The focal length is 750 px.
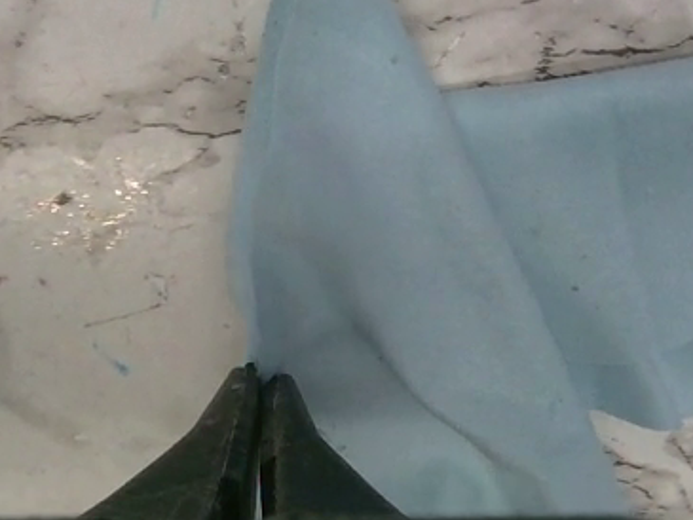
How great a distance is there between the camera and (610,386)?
15.8 cm

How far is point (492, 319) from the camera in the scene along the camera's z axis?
0.147 m

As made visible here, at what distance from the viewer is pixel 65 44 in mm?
129

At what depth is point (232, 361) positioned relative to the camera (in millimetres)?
157

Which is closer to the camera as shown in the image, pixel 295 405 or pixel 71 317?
pixel 295 405

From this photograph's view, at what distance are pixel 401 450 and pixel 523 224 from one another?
56mm

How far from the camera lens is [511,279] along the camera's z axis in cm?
14.4

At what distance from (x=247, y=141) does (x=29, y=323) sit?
0.062 meters

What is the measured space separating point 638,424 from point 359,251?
7.5cm

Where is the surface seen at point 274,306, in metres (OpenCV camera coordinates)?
(-0.014, 0.009, 0.147)

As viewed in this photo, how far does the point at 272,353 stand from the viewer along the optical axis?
0.152 m

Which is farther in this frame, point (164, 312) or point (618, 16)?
point (164, 312)

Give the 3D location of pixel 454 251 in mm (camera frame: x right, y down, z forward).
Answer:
(20, -1, 141)

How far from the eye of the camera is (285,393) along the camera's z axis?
127 millimetres

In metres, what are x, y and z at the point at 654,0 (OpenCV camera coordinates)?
(0.051, -0.043, 0.129)

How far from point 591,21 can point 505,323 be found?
0.056m

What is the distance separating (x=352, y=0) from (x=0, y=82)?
6.4cm

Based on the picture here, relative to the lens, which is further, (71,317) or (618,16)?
(71,317)

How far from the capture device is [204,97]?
0.438 feet

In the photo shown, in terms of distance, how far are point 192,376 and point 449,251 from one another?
0.200 feet

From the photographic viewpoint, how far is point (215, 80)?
13.2cm
